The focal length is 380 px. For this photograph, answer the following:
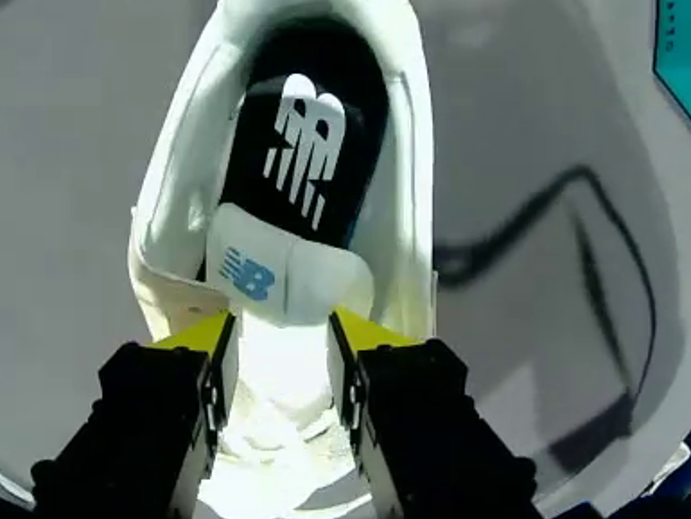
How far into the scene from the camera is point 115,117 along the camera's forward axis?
0.164 metres

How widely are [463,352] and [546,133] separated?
5.75 inches

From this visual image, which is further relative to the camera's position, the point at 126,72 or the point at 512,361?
the point at 512,361

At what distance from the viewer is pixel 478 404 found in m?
0.259

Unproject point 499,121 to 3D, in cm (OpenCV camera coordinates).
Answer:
(9.1, -7.4, 19.6)

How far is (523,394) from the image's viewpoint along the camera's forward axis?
0.265 m

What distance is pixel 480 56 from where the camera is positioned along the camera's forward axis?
0.601 feet

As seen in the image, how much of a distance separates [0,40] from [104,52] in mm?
88

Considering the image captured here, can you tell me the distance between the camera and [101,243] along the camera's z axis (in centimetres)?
18.4

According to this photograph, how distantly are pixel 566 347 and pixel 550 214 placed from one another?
0.113 meters

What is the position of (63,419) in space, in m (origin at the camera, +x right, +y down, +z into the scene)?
(-0.207, 0.142, 0.221)

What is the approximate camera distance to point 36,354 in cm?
20.1

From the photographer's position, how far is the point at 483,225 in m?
0.214

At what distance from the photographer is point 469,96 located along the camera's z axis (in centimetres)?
18.9

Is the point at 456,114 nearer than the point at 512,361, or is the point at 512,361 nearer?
the point at 456,114

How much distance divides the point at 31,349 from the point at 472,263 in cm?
30.1
